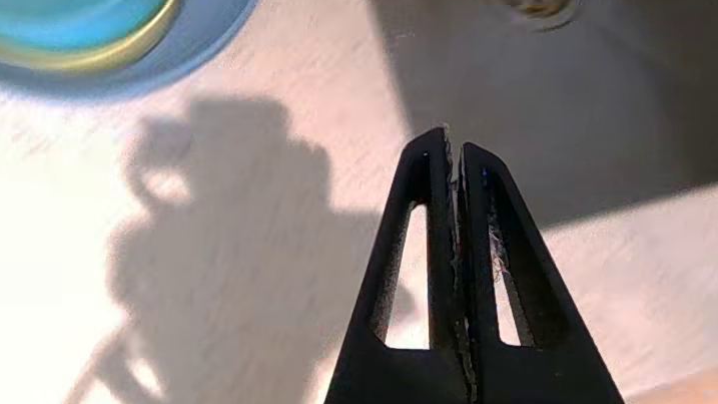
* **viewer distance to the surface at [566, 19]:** 68 cm
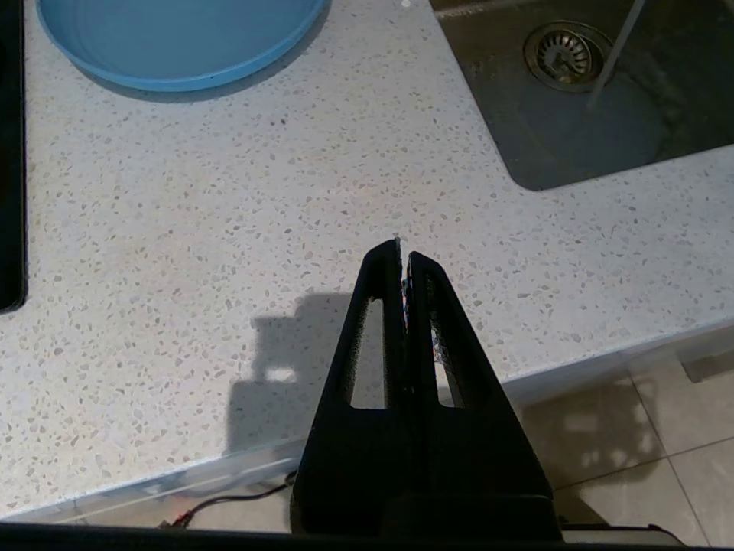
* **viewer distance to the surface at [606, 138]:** 33 cm
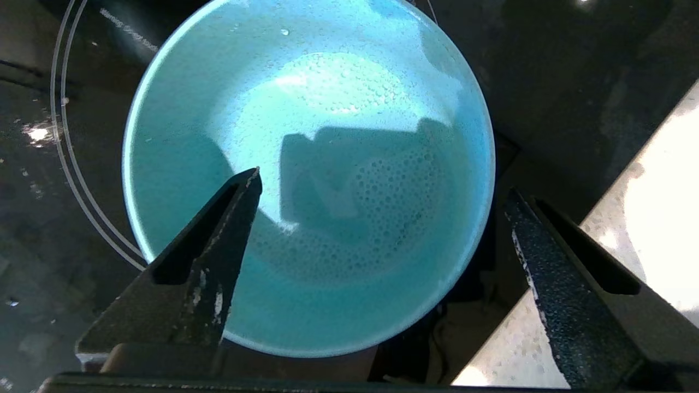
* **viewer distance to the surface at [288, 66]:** 14 cm
